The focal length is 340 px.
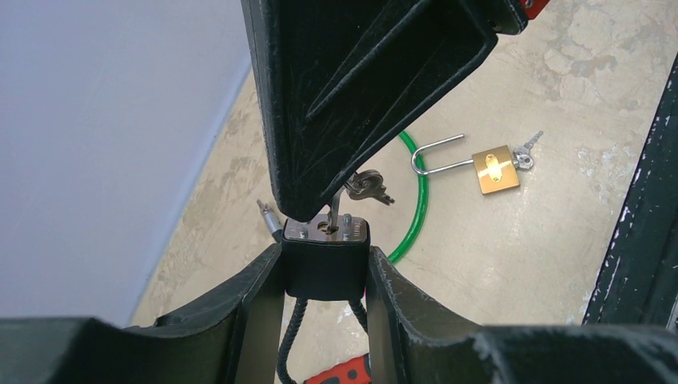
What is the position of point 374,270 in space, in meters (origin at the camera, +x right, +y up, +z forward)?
(0.010, -0.024, 0.109)

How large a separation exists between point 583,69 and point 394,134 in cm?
46.2

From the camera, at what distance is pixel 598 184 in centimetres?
39.1

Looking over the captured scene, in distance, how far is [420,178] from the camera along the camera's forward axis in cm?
48.6

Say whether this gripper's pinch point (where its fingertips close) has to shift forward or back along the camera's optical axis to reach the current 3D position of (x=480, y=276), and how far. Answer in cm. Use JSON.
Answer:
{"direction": "forward", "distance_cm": 27.4}

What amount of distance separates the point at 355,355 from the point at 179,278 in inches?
15.97

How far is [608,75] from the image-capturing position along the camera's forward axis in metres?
0.418

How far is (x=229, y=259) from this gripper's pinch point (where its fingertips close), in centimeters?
53.1

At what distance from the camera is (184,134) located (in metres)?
0.725

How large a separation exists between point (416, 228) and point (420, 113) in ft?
1.258

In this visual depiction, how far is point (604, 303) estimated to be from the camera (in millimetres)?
356

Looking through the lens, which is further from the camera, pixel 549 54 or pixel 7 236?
pixel 7 236

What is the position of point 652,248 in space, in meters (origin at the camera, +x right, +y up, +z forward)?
(0.316, -0.055, 0.349)

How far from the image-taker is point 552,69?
45.2 cm

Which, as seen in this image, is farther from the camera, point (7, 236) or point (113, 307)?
point (113, 307)

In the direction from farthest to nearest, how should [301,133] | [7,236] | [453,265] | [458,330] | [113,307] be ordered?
[113,307] > [7,236] > [453,265] > [301,133] > [458,330]

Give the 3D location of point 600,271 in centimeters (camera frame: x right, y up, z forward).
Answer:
(27.6, -8.3, 36.7)

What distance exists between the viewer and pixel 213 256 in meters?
0.651

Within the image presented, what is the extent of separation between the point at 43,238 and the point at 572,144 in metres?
0.822

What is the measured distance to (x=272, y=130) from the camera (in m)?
0.095

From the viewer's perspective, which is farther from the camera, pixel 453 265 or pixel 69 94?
pixel 69 94

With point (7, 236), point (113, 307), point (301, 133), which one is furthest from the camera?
point (113, 307)

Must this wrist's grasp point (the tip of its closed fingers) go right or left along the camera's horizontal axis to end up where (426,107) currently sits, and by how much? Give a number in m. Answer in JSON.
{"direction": "right", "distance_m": 0.032}

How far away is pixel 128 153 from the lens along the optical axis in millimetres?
649

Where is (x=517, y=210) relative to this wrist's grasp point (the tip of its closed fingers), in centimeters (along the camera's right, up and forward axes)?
(22.2, 0.5, 27.5)

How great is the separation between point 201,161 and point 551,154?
25.94 inches

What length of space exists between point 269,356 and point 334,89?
81 mm
